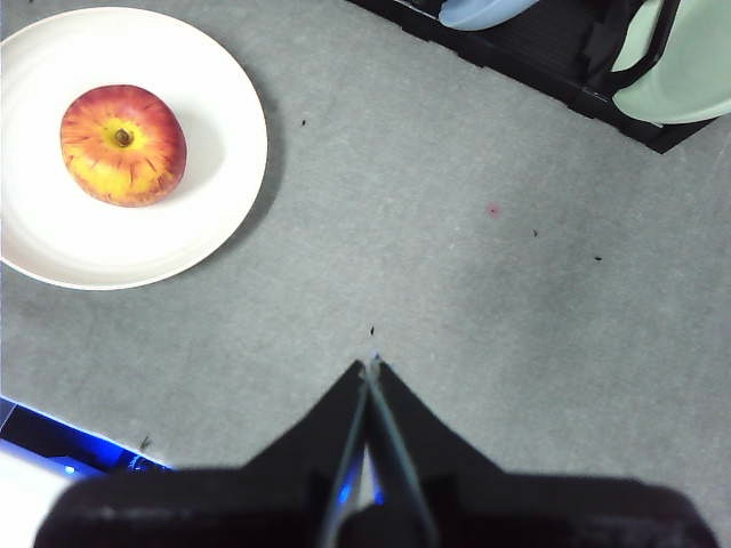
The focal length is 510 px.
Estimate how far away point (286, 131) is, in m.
0.39
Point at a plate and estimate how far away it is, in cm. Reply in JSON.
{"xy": [66, 239], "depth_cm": 34.7}
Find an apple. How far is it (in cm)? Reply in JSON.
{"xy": [122, 139], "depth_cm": 31.5}
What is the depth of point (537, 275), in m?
0.39
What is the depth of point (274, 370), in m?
0.35
